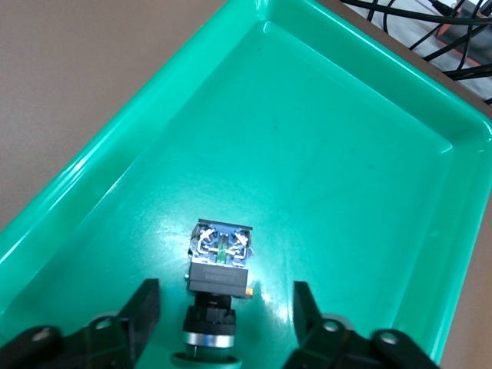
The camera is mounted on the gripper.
- Horizontal alignment with the green tray at (284,126) requires moving which way, left or right?
- Right.
- How far ahead, along the approach direction, is the green tray at (284,126) from the gripper fingers? Roughly is fine.
- 86 millimetres.
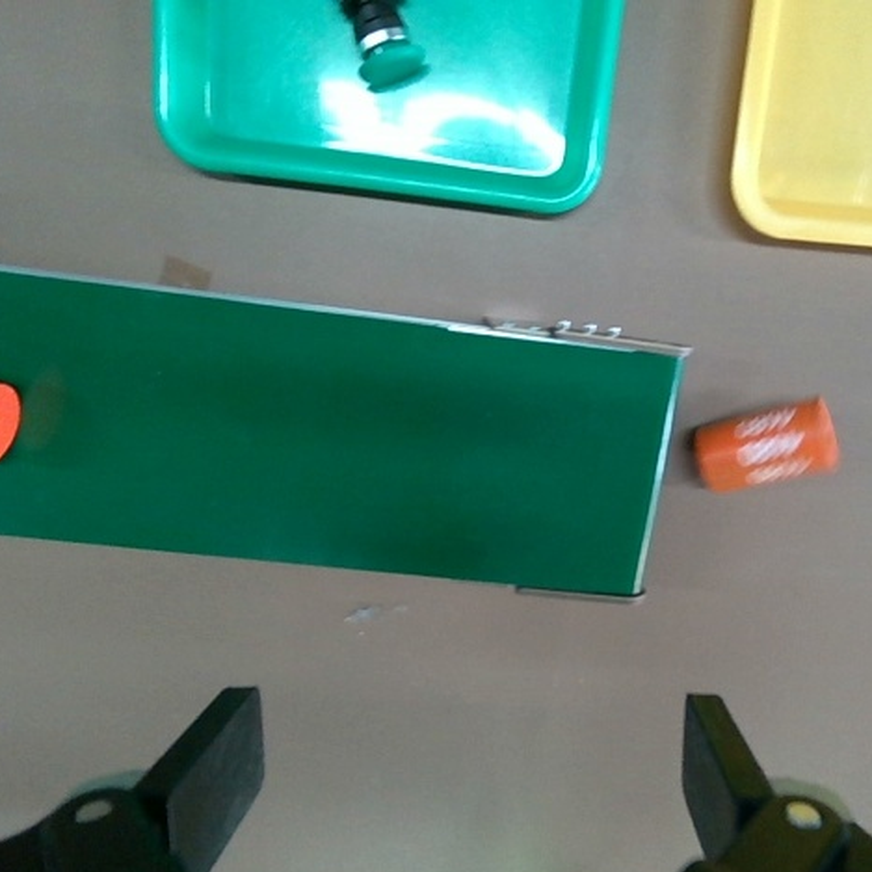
- Horizontal alignment with the green tray at (259,92) requires moving which way, left or right?
- Left.
- How far ahead, along the approach direction, is the green tray at (259,92) from the gripper fingers? Roughly is fine.
- 286 millimetres.
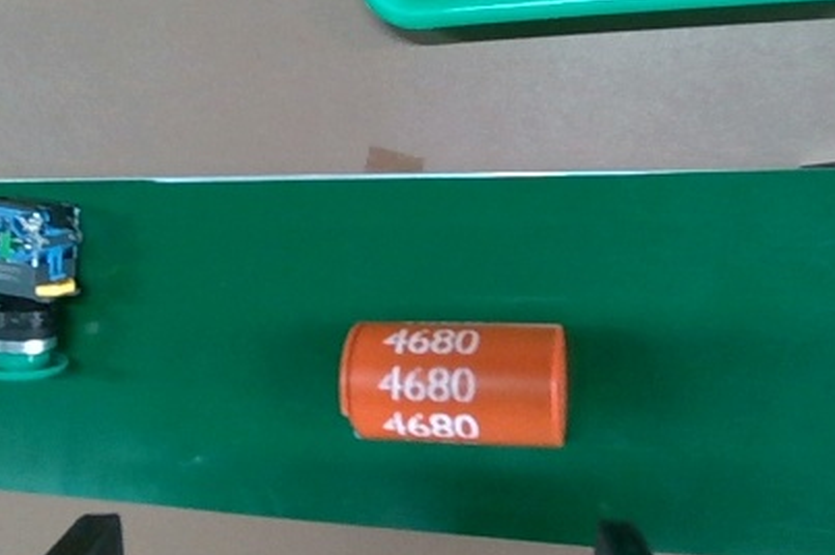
- Horizontal alignment with the cylinder at (425,382) requires moving which way, left or right?
- Right.
- How far ahead, along the approach direction, is the cylinder at (425,382) from the gripper fingers? Roughly is fine.
- 102 millimetres.
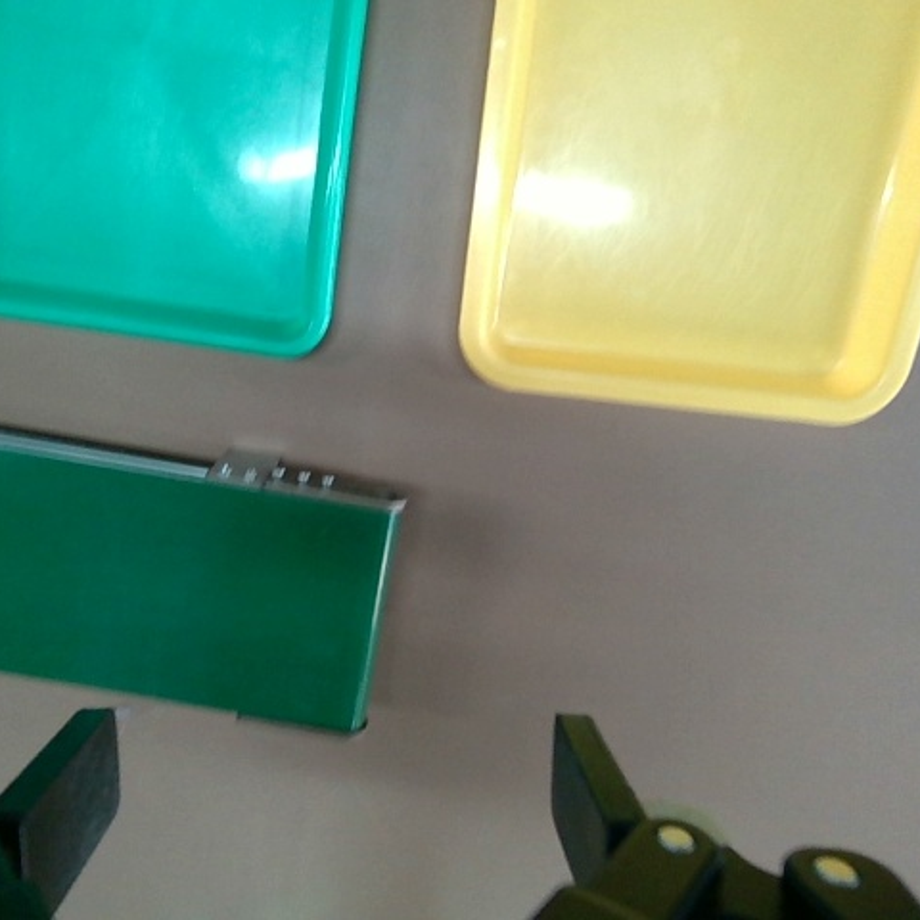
- Horizontal alignment with the yellow tray at (721,183) requires moving which way, left or right?
- Right.
- How far ahead, along the approach direction, is the yellow tray at (721,183) from the gripper fingers? Roughly is fine.
- 291 millimetres.
